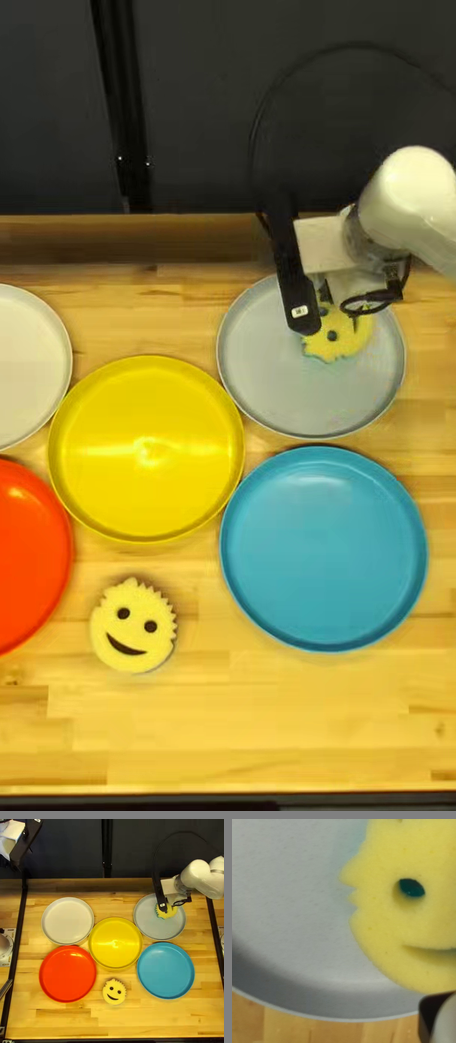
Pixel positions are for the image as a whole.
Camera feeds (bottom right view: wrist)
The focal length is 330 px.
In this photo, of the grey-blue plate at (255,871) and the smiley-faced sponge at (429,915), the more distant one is the grey-blue plate.
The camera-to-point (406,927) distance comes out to 15.9 cm.
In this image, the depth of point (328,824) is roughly 18.2 cm.
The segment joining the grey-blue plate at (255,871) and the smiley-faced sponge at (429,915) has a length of 10.1 cm.
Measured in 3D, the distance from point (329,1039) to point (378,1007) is 5.6 cm.
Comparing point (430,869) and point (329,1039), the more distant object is point (329,1039).
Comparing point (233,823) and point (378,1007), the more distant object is point (378,1007).
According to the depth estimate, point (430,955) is 16.6 cm from the camera.
